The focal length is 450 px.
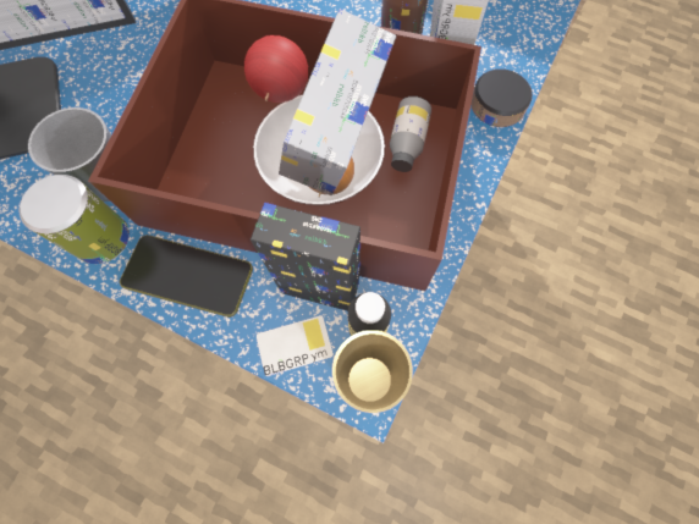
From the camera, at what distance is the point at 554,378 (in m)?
1.27

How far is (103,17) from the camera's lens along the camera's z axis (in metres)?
0.59

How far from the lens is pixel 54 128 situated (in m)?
0.58

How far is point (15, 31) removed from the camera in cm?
57.9

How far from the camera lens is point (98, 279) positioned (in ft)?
1.98

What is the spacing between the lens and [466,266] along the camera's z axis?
138.2 centimetres

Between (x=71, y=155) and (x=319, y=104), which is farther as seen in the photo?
(x=71, y=155)

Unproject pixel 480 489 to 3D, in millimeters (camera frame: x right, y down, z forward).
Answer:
(343, 592, 1177)

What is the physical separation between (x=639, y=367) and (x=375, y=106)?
1.12m

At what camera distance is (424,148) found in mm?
659

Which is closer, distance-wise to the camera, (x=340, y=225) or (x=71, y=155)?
(x=340, y=225)

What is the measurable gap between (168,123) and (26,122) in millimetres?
225

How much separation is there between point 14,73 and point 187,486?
3.279 feet

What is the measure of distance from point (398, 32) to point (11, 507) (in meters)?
1.43

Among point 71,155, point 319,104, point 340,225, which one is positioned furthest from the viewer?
point 71,155

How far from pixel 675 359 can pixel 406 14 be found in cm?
124.4

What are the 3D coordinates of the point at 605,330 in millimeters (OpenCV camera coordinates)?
(752, 200, 1310)

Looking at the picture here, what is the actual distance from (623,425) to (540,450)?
24.5 cm

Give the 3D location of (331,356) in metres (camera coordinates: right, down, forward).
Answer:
(-0.022, 0.116, 0.563)

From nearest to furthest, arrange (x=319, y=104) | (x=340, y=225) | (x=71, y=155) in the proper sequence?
(x=340, y=225)
(x=319, y=104)
(x=71, y=155)

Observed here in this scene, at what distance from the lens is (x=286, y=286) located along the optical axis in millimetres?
547

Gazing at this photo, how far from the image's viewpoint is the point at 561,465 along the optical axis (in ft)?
3.91
